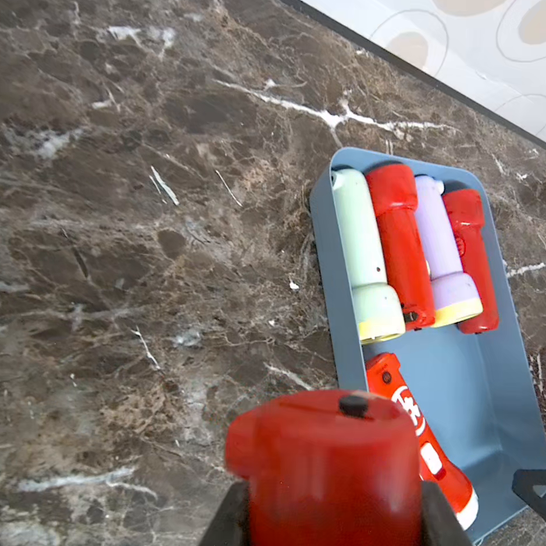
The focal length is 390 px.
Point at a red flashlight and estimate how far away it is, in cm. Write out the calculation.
Position in the image: (391, 184)
Endpoints: (387, 165), (422, 328)
Size in the image = sqrt((422 - 387)^2 + (328 - 165)^2) = 167 px
Real size ≈ 12.0 cm
Distance = focal length * real size / size in the image = 390 * 12.0 / 167 = 28.0 cm
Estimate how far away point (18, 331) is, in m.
0.191
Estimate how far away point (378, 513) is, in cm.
6.9
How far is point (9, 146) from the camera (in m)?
0.206
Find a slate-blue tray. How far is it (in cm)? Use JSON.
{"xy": [469, 379], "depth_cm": 36.1}
